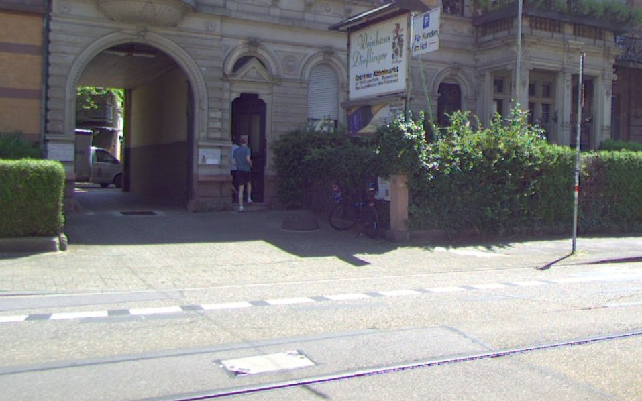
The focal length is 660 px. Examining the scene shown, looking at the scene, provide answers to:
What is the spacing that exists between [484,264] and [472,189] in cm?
398

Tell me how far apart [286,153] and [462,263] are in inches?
342

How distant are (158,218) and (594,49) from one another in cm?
1453

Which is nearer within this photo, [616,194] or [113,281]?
[113,281]

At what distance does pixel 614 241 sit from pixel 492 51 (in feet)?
29.1

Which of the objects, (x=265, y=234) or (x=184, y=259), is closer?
(x=184, y=259)

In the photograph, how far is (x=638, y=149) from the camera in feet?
50.9

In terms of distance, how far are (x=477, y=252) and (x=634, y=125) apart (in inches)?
645

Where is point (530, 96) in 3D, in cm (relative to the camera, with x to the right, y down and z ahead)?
(715, -338, 2185)

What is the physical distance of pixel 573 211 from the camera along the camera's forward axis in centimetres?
1488

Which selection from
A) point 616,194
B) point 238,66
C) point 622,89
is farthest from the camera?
point 622,89

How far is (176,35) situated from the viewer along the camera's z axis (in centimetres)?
1664

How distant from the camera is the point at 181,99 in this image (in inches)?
772

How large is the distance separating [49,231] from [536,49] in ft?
47.9

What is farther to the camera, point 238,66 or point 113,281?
point 238,66

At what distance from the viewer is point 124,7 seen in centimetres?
1570

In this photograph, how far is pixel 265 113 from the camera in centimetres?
1798

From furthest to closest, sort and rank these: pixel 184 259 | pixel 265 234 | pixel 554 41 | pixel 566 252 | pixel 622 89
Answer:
pixel 622 89 > pixel 554 41 > pixel 265 234 > pixel 566 252 > pixel 184 259

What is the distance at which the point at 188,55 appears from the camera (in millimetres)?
16857

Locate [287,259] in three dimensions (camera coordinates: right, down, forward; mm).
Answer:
(-478, 832, 9822)

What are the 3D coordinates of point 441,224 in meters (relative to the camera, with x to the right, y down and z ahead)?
(2.43, 0.47, 13.19)

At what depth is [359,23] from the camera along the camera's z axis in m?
14.5

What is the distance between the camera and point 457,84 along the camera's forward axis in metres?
20.8
